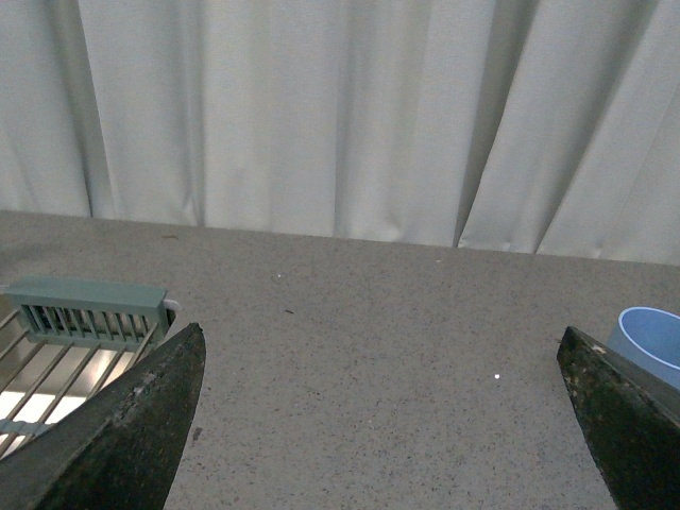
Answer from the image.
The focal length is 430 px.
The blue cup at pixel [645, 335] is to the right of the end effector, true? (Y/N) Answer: Y
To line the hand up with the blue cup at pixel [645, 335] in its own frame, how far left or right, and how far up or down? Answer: right 28.6 cm, down 19.4 cm
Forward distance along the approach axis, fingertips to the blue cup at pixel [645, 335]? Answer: 23.7 cm
